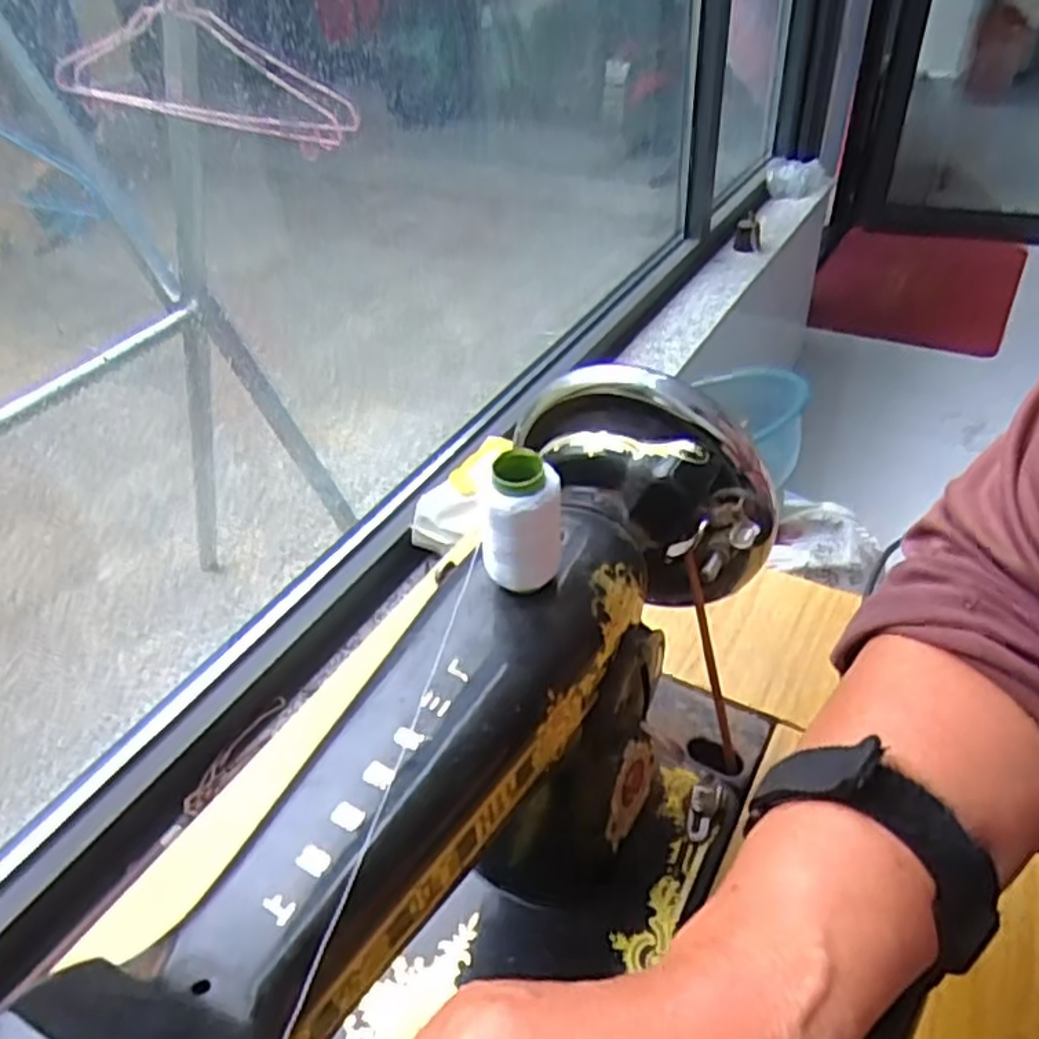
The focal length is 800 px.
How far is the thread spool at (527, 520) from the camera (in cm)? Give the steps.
Opposite edges: (522, 447), (521, 594)
Physical size ≈ 5.1 cm
Apparent size = sqrt((522 - 521)^2 + (594 - 447)^2) = 147 px
Distance = focal length * physical size / apparent size = 800 * 5.1 / 147 = 27.8 cm
